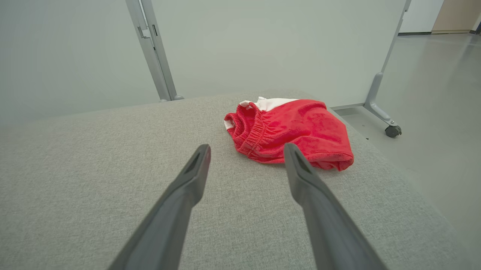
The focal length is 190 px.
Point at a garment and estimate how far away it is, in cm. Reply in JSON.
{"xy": [273, 122], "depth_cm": 26.7}
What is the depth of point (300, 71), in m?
0.772
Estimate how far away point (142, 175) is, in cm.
24.3
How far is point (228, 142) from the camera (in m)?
0.292
